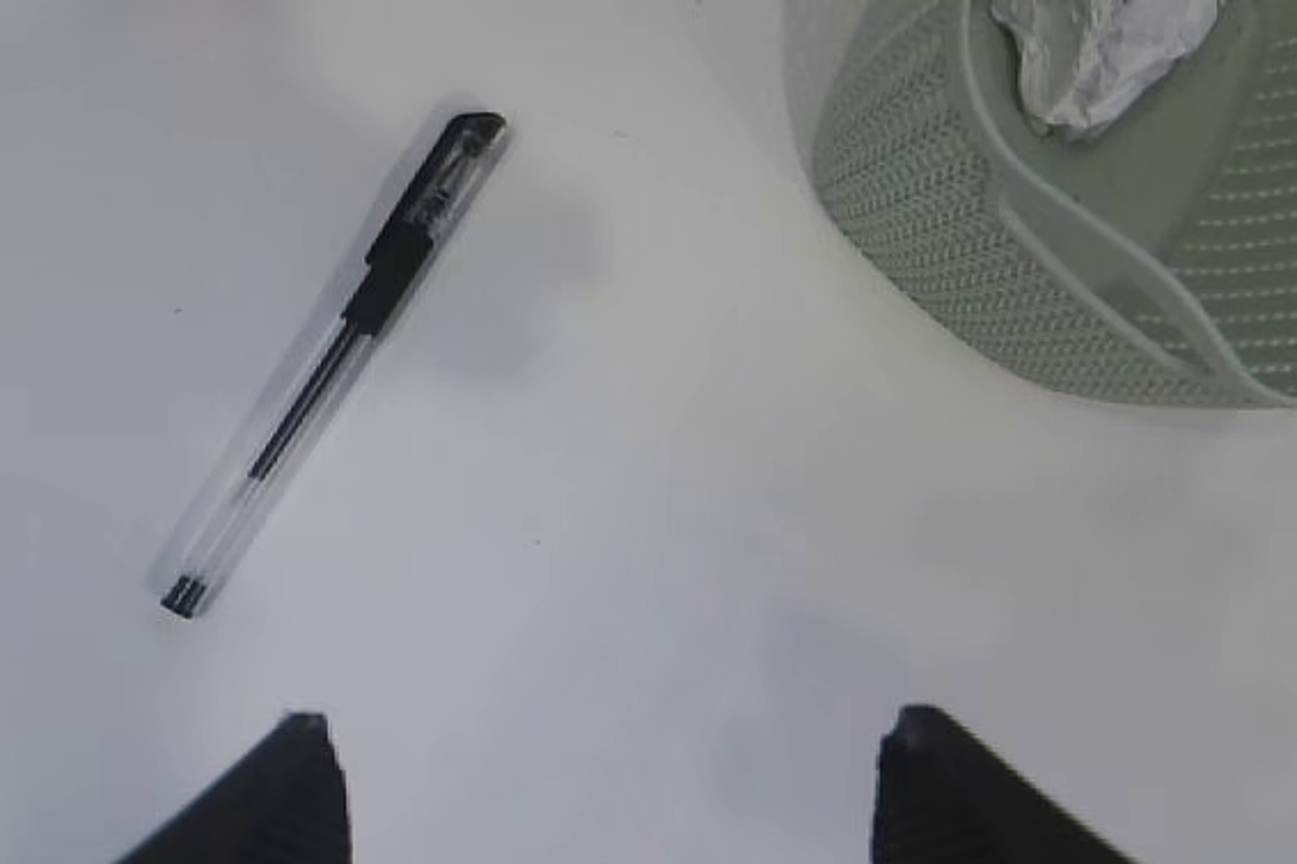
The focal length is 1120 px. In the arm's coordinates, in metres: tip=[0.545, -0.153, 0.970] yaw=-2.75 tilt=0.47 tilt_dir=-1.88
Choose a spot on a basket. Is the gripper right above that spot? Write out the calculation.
Basket: pixel (1027, 253)
Where the gripper would land: (377, 556)
Error right in the image ≈ 0.145 m
Error up in the image ≈ 0.075 m
Image right, in the arm's axes = (cos(yaw), sin(yaw)) = (cos(-2.75), sin(-2.75)) = (-0.924, -0.382)
Image up, in the arm's axes = (-sin(yaw), cos(yaw)) = (0.382, -0.924)
Move = error right · image right + error up · image up = 0.145 · (-0.924, -0.382) + 0.075 · (0.382, -0.924) = (-0.105, -0.125) m
Goal = tip + move = (0.545, -0.153) + (-0.105, -0.125) = (0.440, -0.278) m
Distance to move = √((-0.105)² + (-0.125)²) = 0.163 m
Lined up (within 0.02 m)? 0.163 ≥ 0.02, so no
